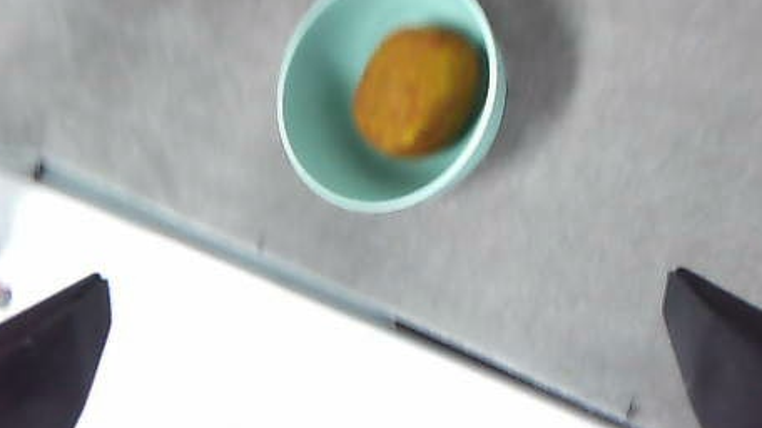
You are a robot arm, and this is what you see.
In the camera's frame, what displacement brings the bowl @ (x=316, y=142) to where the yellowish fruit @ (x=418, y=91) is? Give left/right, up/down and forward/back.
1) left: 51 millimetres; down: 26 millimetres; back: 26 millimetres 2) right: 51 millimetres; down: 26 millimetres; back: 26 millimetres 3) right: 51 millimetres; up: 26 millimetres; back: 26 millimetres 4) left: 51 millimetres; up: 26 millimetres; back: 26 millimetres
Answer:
3
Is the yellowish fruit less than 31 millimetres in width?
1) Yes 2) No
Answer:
2
